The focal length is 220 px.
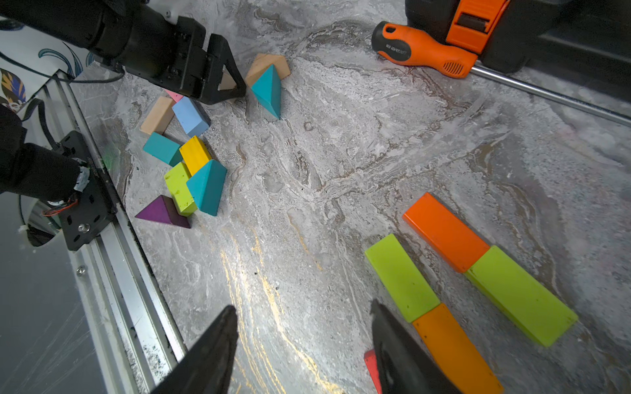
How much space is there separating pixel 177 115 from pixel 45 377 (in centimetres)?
32.3

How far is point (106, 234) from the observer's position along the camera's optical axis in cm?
29.4

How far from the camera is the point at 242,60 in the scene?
0.329 m

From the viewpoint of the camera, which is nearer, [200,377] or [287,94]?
[200,377]

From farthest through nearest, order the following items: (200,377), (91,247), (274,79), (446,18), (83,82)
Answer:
1. (83,82)
2. (91,247)
3. (274,79)
4. (446,18)
5. (200,377)

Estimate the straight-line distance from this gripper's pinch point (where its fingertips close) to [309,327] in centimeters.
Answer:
12.3

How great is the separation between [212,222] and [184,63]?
16.1cm

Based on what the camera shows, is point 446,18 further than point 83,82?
No

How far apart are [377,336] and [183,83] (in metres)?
0.266

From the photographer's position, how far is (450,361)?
0.158 meters

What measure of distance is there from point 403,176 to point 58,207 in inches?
17.65

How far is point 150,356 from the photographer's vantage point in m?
0.228

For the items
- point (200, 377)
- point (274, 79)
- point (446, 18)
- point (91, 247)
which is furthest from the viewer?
point (91, 247)

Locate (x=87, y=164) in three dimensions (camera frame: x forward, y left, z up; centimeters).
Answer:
(33.0, 32.8, 4.0)

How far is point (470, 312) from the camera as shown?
0.175 metres

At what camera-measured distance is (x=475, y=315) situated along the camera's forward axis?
17.4cm

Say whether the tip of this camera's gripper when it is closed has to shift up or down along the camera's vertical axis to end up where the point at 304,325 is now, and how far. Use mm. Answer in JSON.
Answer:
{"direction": "down", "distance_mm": 63}

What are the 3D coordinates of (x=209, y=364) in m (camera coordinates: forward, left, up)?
(0.068, 0.030, -0.050)

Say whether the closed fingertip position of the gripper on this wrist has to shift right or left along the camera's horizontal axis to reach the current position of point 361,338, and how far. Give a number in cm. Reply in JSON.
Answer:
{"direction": "right", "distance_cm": 4.7}

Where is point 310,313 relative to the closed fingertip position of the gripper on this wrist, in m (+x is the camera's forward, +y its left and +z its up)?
(0.109, -0.004, -0.053)

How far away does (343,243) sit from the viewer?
215 mm

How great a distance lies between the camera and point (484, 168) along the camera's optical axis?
0.204 metres

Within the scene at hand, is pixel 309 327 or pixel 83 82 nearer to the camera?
pixel 309 327

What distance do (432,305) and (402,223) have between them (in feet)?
0.218

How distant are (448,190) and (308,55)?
0.770ft

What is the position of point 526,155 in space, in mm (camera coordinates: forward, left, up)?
(199, -200, 31)

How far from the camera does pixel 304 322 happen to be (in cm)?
20.3
